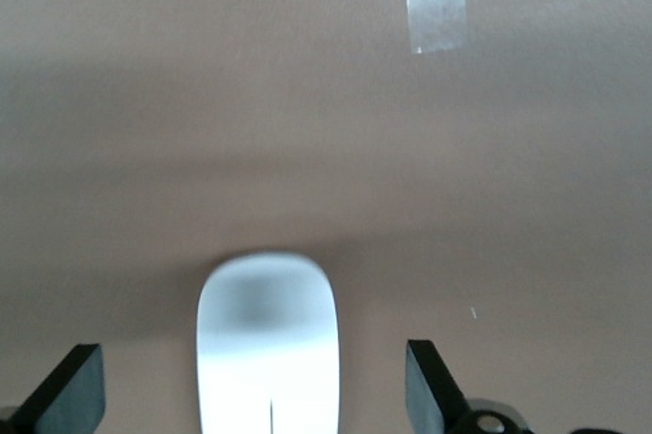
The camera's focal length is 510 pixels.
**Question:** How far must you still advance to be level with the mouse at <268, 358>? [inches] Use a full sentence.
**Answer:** Looking down the gripper's axis, the fingertips are behind the mouse at <268, 358> by 1.8 inches.

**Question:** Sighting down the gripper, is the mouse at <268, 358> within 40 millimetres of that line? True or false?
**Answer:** True.

